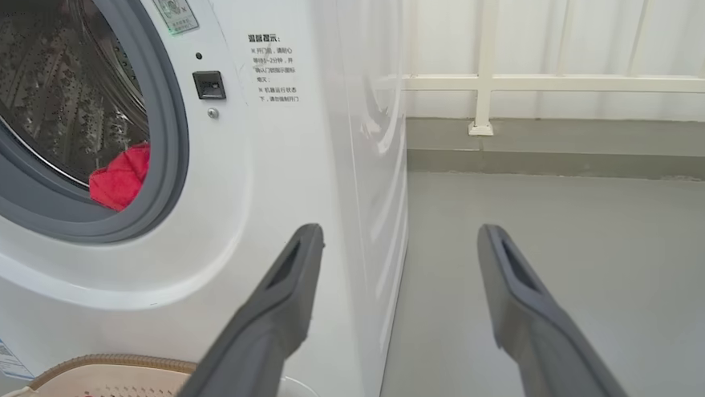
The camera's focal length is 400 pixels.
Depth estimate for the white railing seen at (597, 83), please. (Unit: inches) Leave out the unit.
43

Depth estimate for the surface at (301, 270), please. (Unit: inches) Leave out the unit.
4

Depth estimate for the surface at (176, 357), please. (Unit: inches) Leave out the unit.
20

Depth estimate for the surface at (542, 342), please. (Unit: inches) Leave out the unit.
3

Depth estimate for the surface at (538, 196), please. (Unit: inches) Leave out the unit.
40

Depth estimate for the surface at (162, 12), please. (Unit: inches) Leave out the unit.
12

